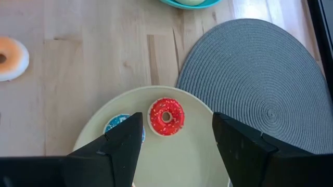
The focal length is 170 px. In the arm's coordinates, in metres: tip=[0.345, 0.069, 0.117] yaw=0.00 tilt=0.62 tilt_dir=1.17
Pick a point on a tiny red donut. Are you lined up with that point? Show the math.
Tiny red donut: pixel (166, 116)
Where the gripper would land if lowered vertically: (149, 124)
Error right in the picture: about 0.024 m
Error up in the picture: about 0.010 m
Picture right, in the arm's axes = (cos(yaw), sin(yaw)) = (cos(0.00), sin(0.00)) = (1.000, 0.000)
Picture up, in the arm's axes = (-sin(yaw), cos(yaw)) = (0.000, 1.000)
Move = error right * picture right + error up * picture up = 0.024 * (1.000, 0.000) + 0.010 * (0.000, 1.000) = (0.024, 0.010) m
Goal = tip + move = (0.345, 0.069) + (0.024, 0.010) = (0.369, 0.079) m
Length of the move = sqrt(0.024^2 + 0.010^2) = 0.026 m
Lined up (within 0.02 m)? 0.026 >= 0.02, so no
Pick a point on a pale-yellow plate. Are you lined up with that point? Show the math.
Pale-yellow plate: pixel (171, 161)
Where the gripper would land if lowered vertically: (149, 124)
Error right in the picture: about 0.036 m
Error up in the picture: about -0.050 m
Picture right, in the arm's axes = (cos(yaw), sin(yaw)) = (cos(0.00), sin(0.00)) = (1.000, 0.000)
Picture up, in the arm's axes = (-sin(yaw), cos(yaw)) = (0.000, 1.000)
Move = error right * picture right + error up * picture up = 0.036 * (1.000, 0.000) + (-0.050) * (0.000, 1.000) = (0.036, -0.050) m
Goal = tip + move = (0.345, 0.069) + (0.036, -0.050) = (0.381, 0.019) m
Length of the move = sqrt(0.036^2 + (-0.050)^2) = 0.062 m
Lined up (within 0.02 m)? 0.062 >= 0.02, so no
